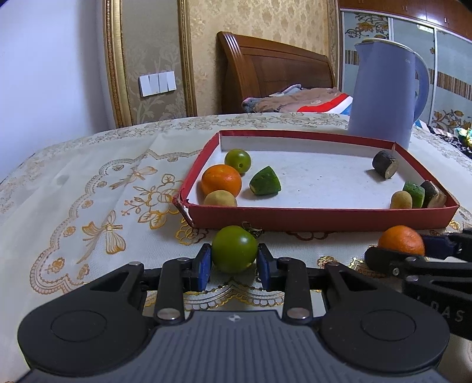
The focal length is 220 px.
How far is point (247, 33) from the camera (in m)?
1.129
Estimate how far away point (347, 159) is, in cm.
31.9
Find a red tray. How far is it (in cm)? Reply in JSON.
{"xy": [324, 218], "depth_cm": 17.7}
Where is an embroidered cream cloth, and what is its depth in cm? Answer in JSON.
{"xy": [88, 191], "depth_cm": 27.0}
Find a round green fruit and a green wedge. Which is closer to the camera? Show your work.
Round green fruit: pixel (234, 249), depth ≈ 13.9 cm
Green wedge: pixel (265, 185), depth ≈ 23.5 cm
Depths: 13.9 < 23.5
Closer: round green fruit
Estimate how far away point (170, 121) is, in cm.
54.9
